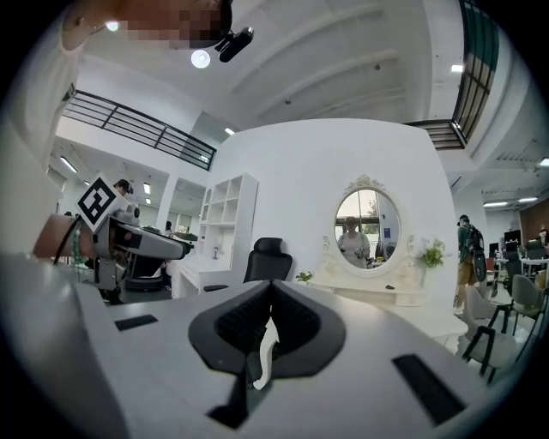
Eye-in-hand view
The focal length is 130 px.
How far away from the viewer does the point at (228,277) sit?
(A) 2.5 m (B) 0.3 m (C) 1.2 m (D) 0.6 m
C
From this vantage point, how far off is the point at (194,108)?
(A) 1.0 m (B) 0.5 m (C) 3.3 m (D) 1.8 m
C
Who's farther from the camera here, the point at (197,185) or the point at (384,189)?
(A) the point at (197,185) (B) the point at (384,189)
A
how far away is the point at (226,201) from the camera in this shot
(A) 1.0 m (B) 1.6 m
B
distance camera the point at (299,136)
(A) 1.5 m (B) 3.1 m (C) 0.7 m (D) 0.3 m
A
